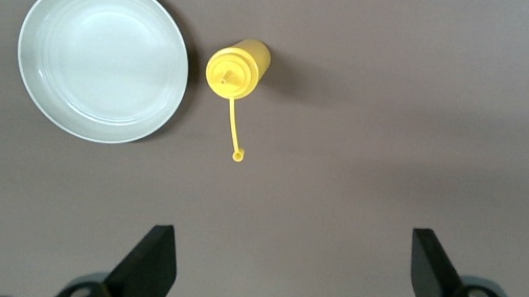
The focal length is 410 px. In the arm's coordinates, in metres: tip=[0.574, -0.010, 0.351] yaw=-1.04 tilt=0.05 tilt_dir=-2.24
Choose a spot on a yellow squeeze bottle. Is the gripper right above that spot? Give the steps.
Yellow squeeze bottle: at (237, 69)
Where the gripper would land: (307, 91)
Gap right in the image ≈ -0.059 m
Gap up in the image ≈ 0.046 m
Image right, in the arm's axes = (cos(yaw), sin(yaw)) = (cos(-1.04), sin(-1.04)) = (0.506, -0.862)
Image up, in the arm's axes = (-sin(yaw), cos(yaw)) = (0.862, 0.506)
Move = gap right · image right + gap up · image up = -0.059 · (0.506, -0.862) + 0.046 · (0.862, 0.506) = (0.010, 0.074) m
Target = tip + move = (0.574, -0.010) + (0.010, 0.074) = (0.584, 0.064) m
Distance to move = √(0.010² + 0.074²) = 0.075 m
Lined up (within 0.02 m)? 0.075 ≥ 0.02, so no
